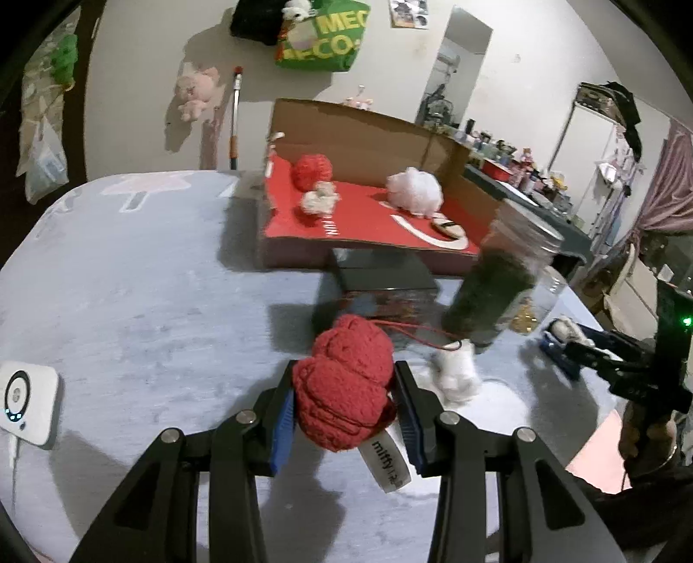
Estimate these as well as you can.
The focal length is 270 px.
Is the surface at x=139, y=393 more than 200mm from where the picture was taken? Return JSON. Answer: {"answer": false}
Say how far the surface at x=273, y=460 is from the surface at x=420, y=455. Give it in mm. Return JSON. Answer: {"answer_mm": 43}
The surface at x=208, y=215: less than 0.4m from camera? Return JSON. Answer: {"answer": true}
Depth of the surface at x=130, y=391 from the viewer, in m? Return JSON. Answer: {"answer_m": 0.117}
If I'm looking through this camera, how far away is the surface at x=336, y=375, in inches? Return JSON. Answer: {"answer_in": 3.7}
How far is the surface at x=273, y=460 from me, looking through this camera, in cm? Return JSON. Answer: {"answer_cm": 6.4}
